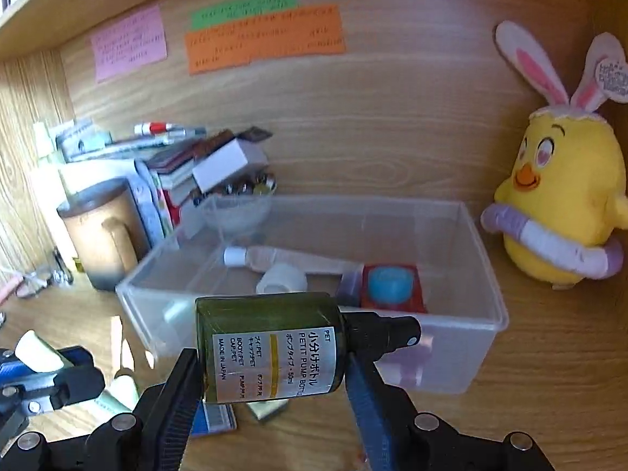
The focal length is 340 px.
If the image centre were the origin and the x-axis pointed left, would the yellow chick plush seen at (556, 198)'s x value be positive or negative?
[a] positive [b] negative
b
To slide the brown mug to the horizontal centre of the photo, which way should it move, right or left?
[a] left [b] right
b
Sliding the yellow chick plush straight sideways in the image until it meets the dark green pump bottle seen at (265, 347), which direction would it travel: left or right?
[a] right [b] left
b
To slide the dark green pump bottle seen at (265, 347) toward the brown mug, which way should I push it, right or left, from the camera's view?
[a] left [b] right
a
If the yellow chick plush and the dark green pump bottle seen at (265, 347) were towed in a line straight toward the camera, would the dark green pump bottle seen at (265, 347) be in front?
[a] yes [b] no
a
